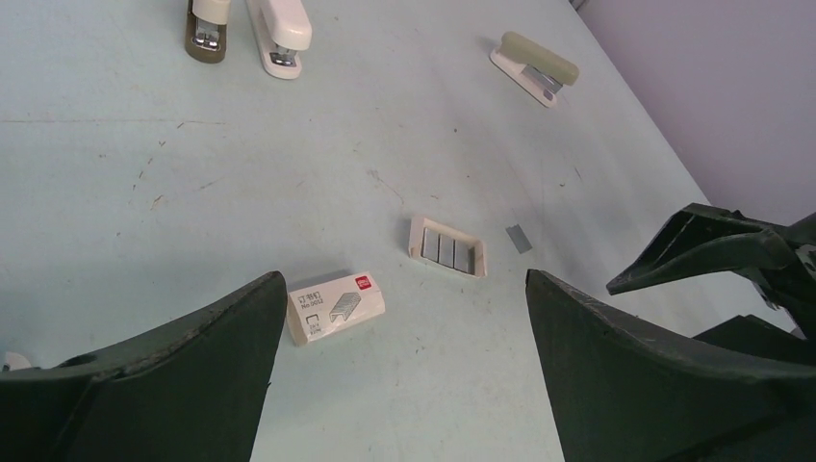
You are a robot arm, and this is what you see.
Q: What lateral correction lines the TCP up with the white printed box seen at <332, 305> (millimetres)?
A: Approximately 43 mm to the left.
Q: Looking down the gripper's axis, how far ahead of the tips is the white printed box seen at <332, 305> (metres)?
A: 0.037 m from the fingertips.
